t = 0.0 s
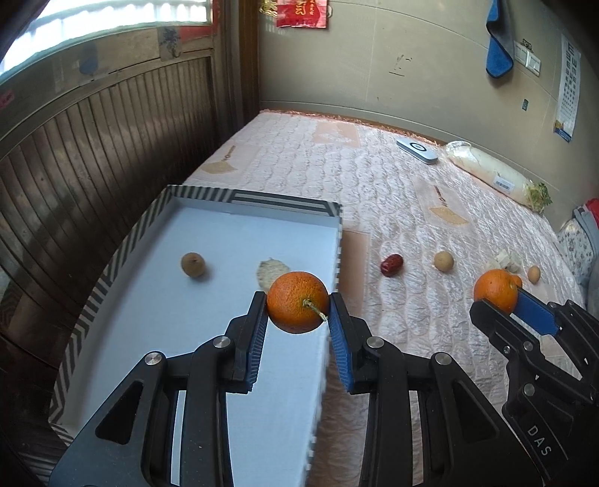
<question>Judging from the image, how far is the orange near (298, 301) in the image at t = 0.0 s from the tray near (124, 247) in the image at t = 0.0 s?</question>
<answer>211 mm</answer>
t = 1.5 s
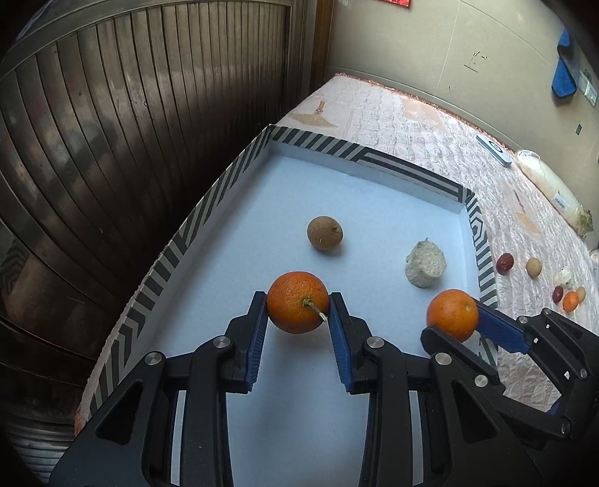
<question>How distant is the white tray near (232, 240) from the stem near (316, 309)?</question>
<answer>96 mm</answer>
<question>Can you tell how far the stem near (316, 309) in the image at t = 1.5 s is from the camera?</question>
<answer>104 mm</answer>
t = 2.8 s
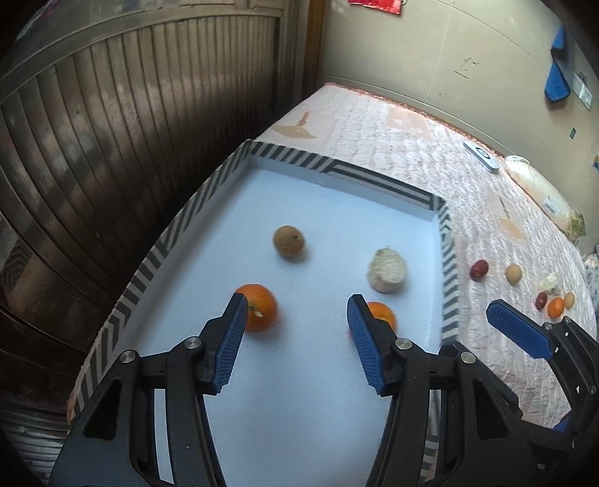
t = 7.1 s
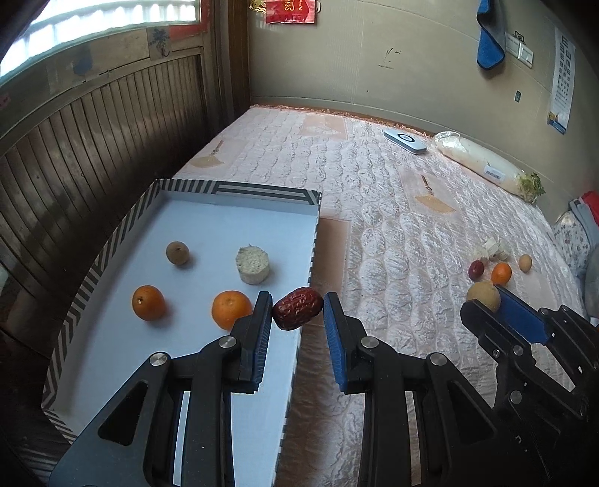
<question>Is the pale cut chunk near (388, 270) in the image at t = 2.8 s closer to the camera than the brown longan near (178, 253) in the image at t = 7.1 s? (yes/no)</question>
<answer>yes</answer>
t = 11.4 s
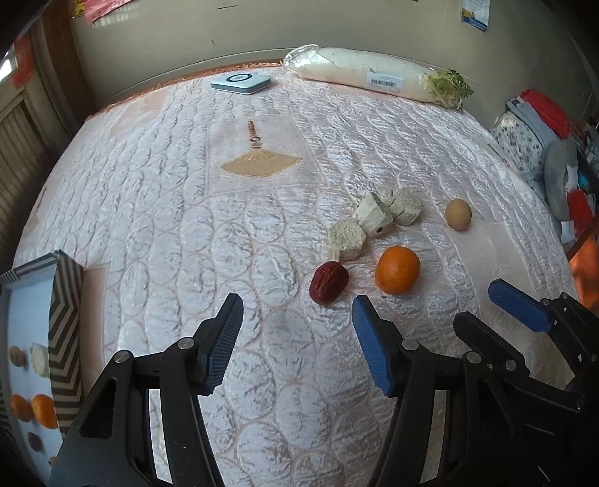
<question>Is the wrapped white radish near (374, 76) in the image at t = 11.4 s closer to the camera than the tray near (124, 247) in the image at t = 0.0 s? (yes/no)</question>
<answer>no</answer>
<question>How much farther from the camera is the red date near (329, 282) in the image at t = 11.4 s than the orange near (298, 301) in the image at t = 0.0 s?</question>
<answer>31 mm</answer>
